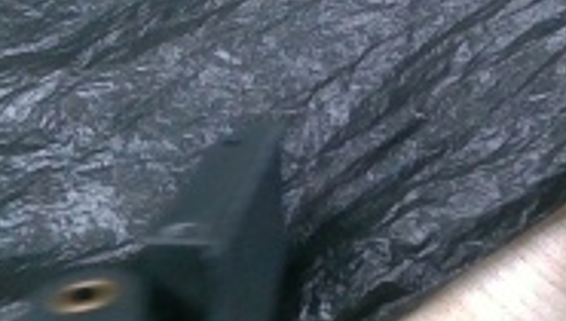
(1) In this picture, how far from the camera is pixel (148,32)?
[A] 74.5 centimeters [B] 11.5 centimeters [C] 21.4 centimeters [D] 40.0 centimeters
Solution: B
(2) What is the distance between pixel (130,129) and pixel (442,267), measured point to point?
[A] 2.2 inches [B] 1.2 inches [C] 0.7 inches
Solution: A
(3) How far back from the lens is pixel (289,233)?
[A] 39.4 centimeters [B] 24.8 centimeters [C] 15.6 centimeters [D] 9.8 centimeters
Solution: D
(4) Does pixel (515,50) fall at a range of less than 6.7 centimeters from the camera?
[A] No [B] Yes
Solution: A
